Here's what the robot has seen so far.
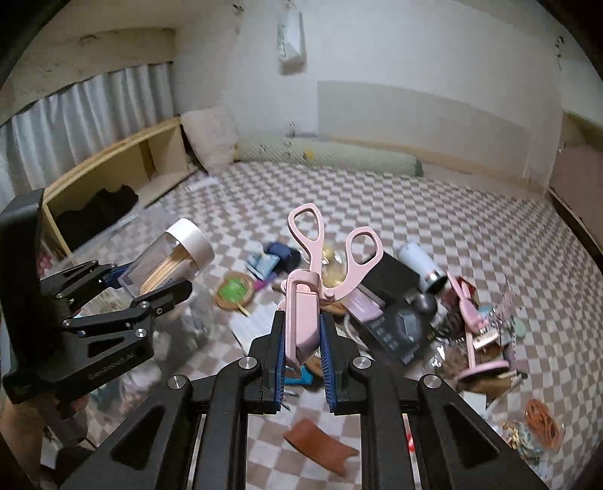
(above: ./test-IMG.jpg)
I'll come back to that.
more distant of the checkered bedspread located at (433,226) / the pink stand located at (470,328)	the checkered bedspread
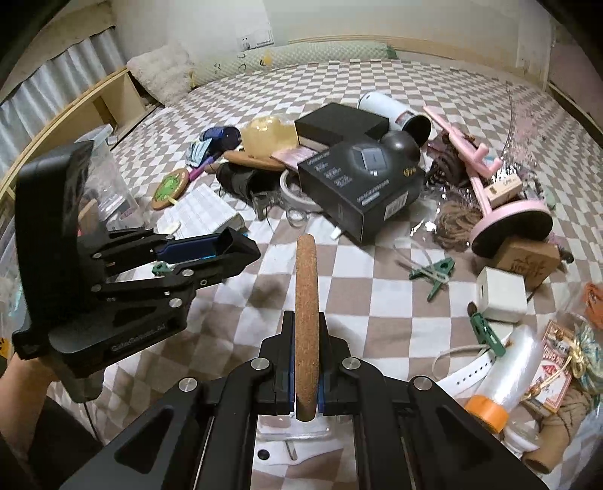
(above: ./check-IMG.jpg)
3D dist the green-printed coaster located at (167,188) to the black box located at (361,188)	36.0 cm
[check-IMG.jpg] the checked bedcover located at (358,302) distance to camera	20.3 cm
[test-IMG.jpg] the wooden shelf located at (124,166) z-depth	80.2 cm
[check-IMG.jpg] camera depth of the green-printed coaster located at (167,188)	37.2 cm
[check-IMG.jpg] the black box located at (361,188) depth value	20.2 cm
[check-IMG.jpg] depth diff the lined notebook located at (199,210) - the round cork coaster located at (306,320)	20.3 cm
